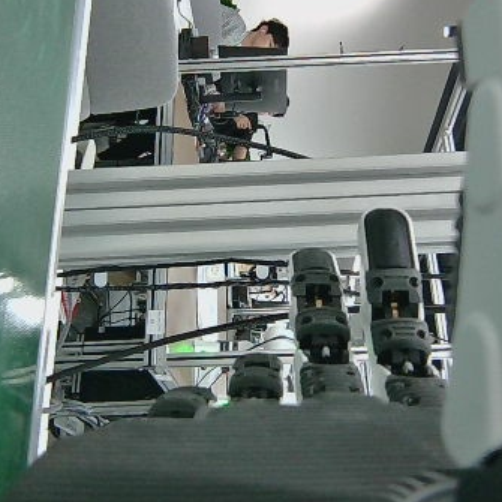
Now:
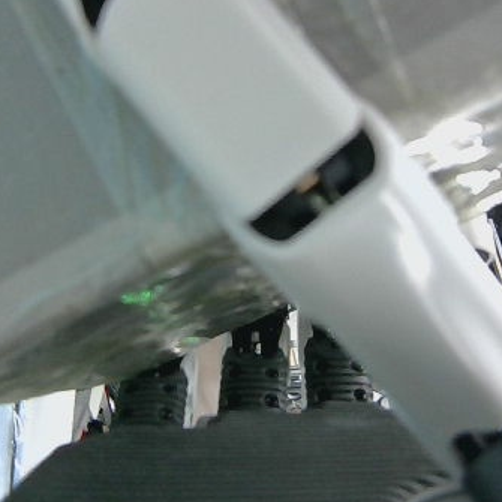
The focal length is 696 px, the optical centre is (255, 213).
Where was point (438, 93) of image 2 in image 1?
out of view
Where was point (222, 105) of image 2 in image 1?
out of view
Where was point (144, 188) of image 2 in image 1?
out of view
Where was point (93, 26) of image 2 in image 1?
out of view
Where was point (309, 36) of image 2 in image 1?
out of view
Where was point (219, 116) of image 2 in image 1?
out of view
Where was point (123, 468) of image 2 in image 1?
on the gripper
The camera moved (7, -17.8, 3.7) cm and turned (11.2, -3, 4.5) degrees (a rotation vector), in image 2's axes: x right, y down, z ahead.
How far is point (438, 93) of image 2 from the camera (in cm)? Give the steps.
Same point in image 1: out of view, so can't triangulate
Depth ≈ 7.4 cm
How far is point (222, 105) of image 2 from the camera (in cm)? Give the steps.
Same point in image 1: out of view, so can't triangulate
Depth ≈ 6.6 cm
